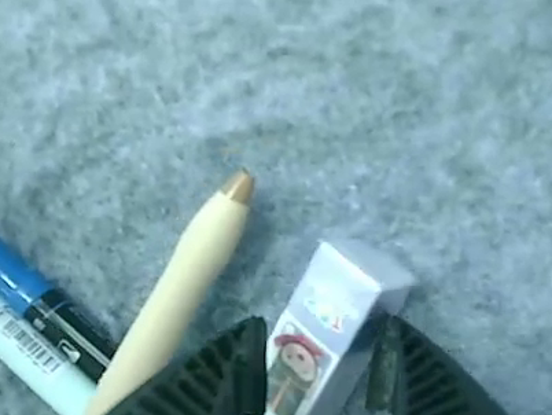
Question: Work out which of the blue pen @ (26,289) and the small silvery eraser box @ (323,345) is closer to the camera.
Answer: small silvery eraser box

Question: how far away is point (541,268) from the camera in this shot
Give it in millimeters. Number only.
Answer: 119

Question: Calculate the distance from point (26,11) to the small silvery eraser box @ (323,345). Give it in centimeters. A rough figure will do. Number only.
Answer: 10

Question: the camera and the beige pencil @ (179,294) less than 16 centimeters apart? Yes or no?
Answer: yes

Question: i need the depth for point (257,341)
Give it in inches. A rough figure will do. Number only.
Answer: 5

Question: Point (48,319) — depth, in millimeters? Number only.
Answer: 148

